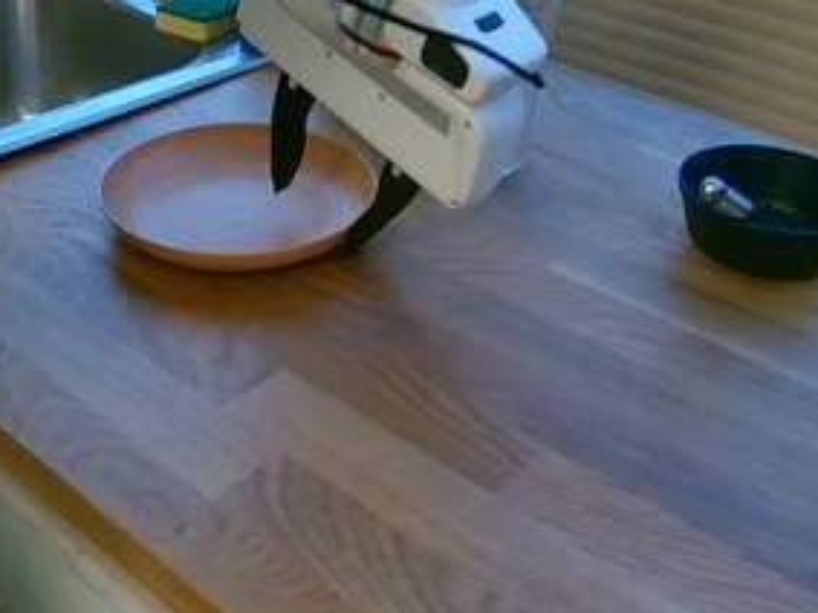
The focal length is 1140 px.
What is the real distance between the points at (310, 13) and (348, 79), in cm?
4.6
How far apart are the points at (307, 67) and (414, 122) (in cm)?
8.4
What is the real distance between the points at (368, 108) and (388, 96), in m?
0.019
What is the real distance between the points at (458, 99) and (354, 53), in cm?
8.4
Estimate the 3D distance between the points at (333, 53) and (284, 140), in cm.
8.9
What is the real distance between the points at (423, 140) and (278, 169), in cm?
13.9
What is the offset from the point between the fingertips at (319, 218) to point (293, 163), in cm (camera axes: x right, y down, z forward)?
-1.8, -3.7, 0.1
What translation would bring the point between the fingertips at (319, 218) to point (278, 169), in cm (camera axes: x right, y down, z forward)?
-2.7, -3.3, -0.6
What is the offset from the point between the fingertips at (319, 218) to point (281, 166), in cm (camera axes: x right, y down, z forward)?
-2.5, -3.4, -0.9
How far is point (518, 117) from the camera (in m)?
0.630
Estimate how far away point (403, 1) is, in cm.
59.8
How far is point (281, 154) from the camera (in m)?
0.757
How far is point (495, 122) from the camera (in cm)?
61.6
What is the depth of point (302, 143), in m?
0.760
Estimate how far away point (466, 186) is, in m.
0.640
